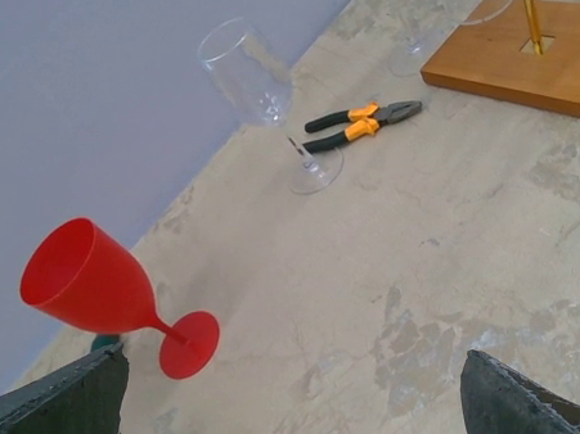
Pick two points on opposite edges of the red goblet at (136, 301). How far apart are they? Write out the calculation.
Physical size ~ 18.4 cm
Opposite edges: (35, 250), (217, 343)
Apparent size = sqrt((217 - 35)**2 + (343 - 250)**2) = 204 px
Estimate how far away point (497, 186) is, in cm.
48.8
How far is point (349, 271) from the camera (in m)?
0.515
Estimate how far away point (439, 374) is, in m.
0.418
